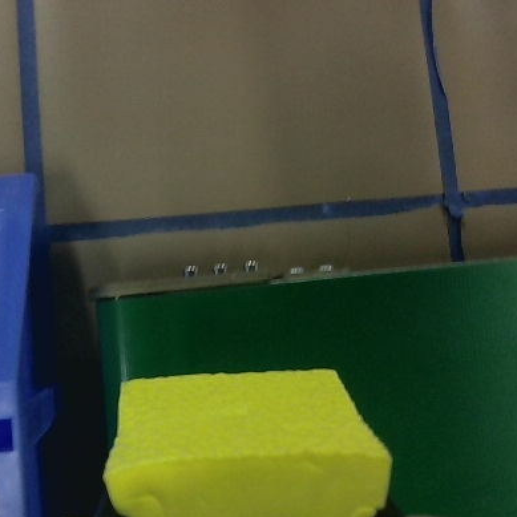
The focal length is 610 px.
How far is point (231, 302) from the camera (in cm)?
26.8
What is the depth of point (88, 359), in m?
0.329
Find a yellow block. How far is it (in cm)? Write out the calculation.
Position in the image: (247, 472)
Opposite edges: (104, 477), (390, 477)
Size in pixels = 390 − 104 = 286 px
Actual size ≈ 5.8 cm
Distance from the camera = focal length × actual size / size in pixels = 610 × 5.8 / 286 = 12.4 cm
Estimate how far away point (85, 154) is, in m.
0.344
